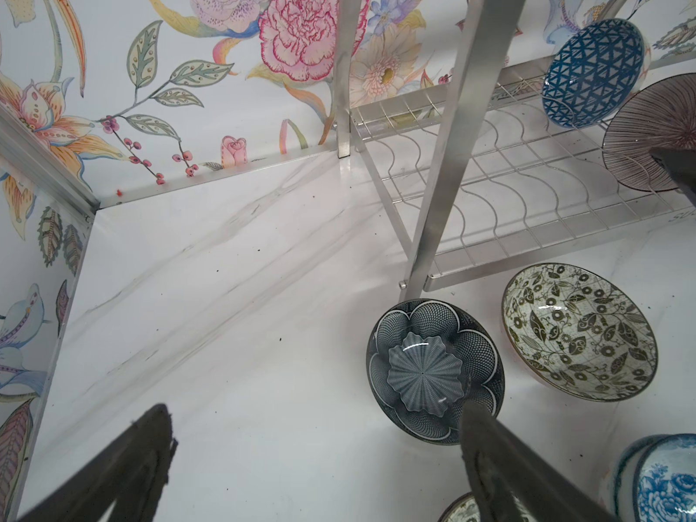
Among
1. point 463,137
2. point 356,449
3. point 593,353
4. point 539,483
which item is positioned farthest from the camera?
point 593,353

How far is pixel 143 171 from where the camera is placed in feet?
1.551

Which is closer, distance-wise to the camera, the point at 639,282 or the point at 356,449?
the point at 356,449

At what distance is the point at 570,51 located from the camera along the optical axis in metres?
0.438

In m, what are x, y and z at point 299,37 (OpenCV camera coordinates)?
(-0.069, -0.296, 0.400)

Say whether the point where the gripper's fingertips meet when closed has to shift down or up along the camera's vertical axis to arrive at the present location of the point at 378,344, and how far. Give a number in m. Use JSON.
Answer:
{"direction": "down", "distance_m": 0.027}

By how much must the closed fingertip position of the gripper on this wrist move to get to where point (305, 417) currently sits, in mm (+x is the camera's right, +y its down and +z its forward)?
(-34, 101, 206)

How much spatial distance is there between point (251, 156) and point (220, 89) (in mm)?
117

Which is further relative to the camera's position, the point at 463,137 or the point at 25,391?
the point at 25,391

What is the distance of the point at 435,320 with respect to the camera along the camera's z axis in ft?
1.009

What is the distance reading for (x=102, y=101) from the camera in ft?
1.232

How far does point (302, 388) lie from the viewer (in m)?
0.315

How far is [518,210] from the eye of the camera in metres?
0.419

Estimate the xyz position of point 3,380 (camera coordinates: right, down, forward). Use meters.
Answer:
(-0.419, 0.136, 0.314)

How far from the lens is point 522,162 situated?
0.461 m

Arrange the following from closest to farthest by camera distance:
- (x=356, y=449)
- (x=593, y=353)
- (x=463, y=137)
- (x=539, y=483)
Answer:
(x=539, y=483), (x=463, y=137), (x=356, y=449), (x=593, y=353)

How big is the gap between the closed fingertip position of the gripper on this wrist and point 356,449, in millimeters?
228

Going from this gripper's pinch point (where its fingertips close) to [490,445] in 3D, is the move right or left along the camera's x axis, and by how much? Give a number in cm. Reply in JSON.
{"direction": "right", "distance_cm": 4.9}

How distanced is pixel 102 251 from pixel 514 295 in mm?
552

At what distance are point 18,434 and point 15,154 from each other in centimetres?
34.7

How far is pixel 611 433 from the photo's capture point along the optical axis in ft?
0.970

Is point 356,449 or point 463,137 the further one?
point 356,449

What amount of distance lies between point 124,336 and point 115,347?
0.015 metres

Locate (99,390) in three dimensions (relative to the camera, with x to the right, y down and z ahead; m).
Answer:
(-0.289, 0.140, 0.313)

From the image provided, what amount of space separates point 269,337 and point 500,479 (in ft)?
0.963

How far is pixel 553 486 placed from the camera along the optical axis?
68mm

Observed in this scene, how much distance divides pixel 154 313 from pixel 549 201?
1.783 feet
